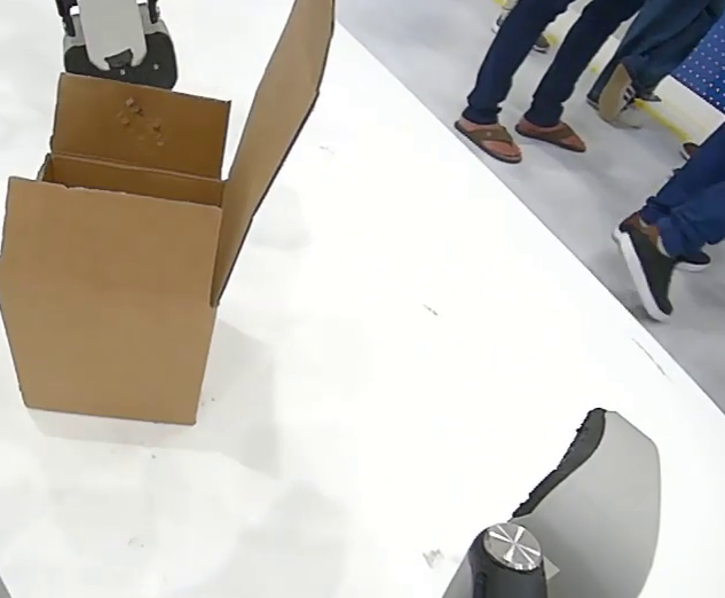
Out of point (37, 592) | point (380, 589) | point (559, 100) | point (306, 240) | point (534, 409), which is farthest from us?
point (559, 100)

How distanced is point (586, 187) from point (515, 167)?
0.262 metres

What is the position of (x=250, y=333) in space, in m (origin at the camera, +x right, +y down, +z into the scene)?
(-0.063, 0.020, 0.297)

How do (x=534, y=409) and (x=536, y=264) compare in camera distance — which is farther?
(x=536, y=264)

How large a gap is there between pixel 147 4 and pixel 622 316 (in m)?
0.349

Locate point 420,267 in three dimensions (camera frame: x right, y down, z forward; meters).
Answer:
(0.034, -0.018, 0.384)

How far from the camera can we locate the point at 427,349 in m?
0.331

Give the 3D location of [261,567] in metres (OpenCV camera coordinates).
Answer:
(-0.041, 0.108, 0.208)

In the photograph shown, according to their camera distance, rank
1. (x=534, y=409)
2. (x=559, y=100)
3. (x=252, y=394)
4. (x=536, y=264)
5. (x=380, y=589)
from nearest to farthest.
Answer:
(x=380, y=589) → (x=252, y=394) → (x=534, y=409) → (x=536, y=264) → (x=559, y=100)

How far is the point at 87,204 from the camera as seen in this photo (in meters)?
0.168

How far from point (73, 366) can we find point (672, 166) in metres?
2.655

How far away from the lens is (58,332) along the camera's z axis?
0.193 metres

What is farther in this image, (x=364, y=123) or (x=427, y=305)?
(x=364, y=123)

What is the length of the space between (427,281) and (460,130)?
71.69 inches

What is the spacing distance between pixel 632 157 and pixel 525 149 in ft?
1.679

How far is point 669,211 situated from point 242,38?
56.70 inches

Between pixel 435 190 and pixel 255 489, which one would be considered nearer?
pixel 255 489

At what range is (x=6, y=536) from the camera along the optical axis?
18.3 centimetres

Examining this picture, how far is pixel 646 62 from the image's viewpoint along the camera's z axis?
239.9cm

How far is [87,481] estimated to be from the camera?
209 mm

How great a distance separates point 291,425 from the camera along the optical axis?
0.263 metres

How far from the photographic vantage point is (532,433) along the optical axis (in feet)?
1.015

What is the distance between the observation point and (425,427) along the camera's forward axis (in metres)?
0.288
